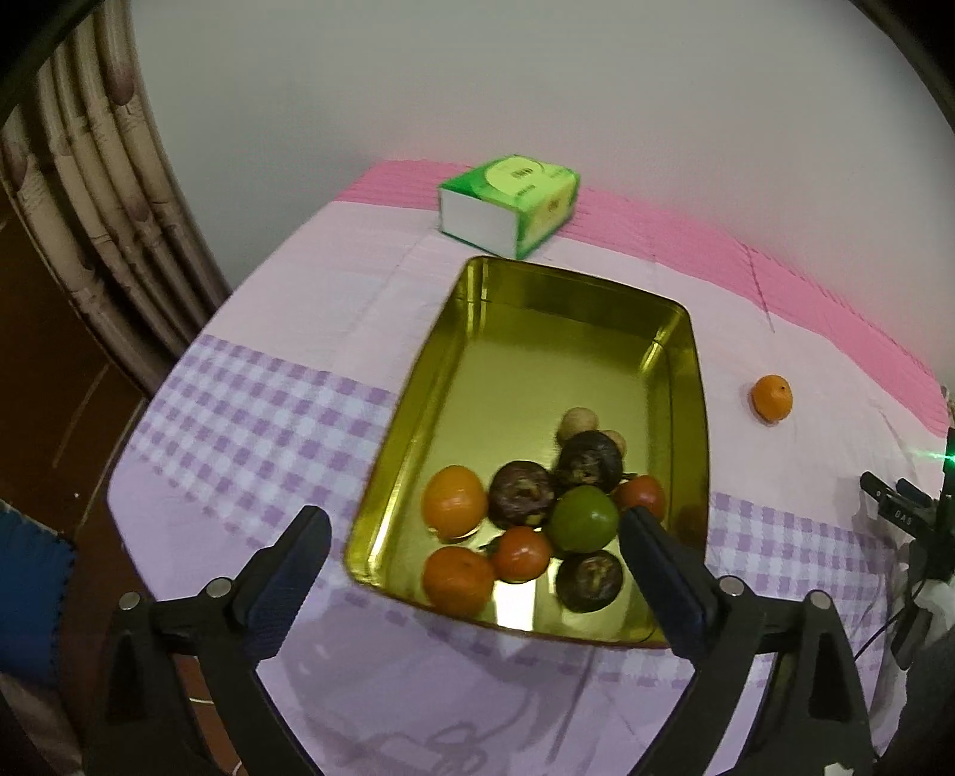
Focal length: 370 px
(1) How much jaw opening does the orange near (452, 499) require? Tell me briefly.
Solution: Looks like 0.04 m.
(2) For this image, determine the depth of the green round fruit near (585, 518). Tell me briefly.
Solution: Around 0.18 m.
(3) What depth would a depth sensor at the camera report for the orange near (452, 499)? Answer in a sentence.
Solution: It's roughly 0.19 m from the lens.
